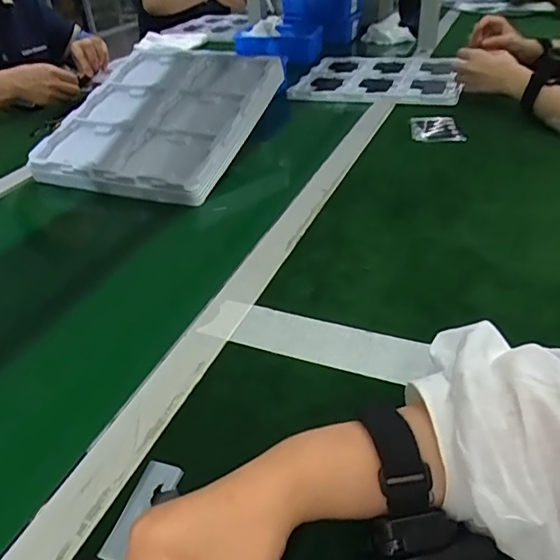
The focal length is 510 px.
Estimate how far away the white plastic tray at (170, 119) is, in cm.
76.3
